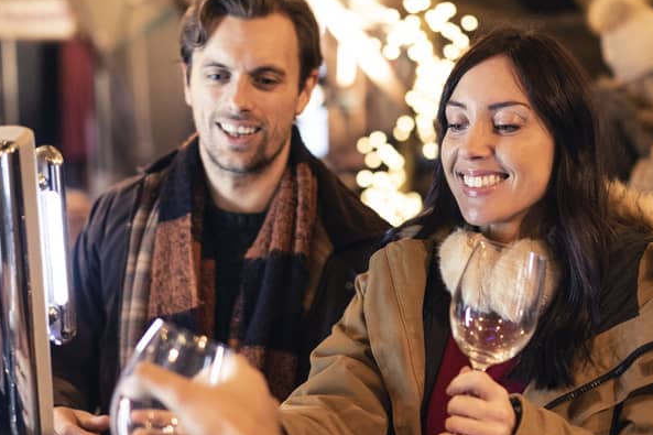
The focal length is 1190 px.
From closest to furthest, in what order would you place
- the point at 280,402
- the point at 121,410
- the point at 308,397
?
the point at 121,410 → the point at 308,397 → the point at 280,402

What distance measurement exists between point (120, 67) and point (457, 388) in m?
12.3

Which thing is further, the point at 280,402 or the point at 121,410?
the point at 280,402

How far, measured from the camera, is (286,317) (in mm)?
2455

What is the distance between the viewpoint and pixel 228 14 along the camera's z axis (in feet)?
8.30

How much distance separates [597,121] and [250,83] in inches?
30.4

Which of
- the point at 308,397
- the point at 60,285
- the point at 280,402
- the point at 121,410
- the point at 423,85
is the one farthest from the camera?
the point at 423,85

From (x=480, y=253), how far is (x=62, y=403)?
107cm

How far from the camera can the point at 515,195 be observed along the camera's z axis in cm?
201

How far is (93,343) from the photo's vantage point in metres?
2.60

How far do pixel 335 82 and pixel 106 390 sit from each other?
604 cm

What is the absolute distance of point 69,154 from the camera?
12726 millimetres

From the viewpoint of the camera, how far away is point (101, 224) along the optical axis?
2.69 m

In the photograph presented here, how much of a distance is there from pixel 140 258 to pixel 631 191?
1042 millimetres

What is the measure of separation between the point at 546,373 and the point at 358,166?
478cm

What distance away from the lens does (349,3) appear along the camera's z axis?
8945 millimetres

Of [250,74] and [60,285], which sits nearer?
[60,285]

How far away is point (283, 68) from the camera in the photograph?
2524mm

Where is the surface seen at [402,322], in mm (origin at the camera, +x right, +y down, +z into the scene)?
(129, 177, 2006)

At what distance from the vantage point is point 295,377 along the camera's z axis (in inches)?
97.0

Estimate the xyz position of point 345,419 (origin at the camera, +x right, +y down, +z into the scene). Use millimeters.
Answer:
(31, 328, 1933)

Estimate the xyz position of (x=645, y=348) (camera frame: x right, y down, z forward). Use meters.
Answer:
(0.49, 0.20, 1.79)

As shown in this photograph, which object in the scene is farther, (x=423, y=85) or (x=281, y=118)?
(x=423, y=85)
